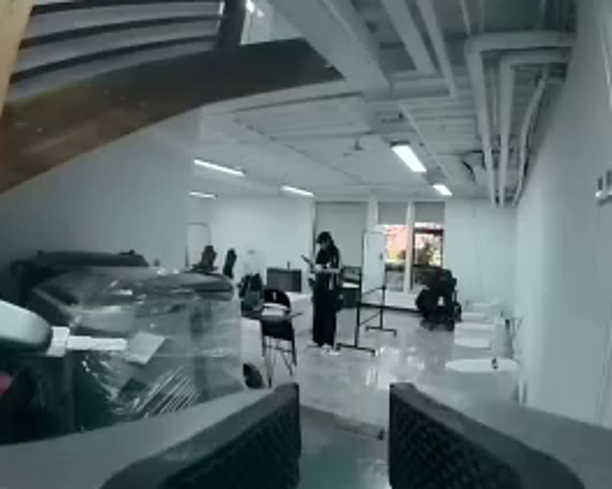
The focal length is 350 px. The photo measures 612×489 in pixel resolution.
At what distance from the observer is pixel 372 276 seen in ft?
15.723

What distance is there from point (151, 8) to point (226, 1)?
3.088 feet

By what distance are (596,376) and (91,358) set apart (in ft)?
5.292

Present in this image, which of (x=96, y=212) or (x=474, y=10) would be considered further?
(x=96, y=212)

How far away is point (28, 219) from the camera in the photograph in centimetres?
177.7

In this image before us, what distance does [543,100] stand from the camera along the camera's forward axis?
2069mm

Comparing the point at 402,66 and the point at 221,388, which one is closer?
the point at 221,388

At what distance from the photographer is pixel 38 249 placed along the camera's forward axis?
6.004 ft

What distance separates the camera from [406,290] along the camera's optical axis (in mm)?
5037

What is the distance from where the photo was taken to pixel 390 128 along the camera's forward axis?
3.315 m

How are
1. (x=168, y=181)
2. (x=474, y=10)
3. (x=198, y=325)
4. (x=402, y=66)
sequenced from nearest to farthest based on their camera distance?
1. (x=198, y=325)
2. (x=474, y=10)
3. (x=402, y=66)
4. (x=168, y=181)

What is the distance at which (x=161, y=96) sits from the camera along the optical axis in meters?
1.041

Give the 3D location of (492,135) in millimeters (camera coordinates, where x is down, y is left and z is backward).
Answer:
(-949, -1632, -2716)

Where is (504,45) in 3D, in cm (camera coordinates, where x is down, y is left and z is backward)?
(-93.1, -91.7, -132.8)

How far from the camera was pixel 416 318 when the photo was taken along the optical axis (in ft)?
16.944

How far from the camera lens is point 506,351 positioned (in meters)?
3.710

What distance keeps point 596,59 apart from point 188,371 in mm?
1832

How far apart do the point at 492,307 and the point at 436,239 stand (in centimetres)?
126.4

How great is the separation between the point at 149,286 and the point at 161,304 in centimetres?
8.9

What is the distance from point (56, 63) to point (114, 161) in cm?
74.4

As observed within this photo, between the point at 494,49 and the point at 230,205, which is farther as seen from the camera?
the point at 230,205

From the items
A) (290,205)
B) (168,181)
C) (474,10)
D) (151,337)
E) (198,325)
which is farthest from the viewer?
(290,205)

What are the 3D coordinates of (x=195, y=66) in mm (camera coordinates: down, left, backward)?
(-629, 403, -1138)
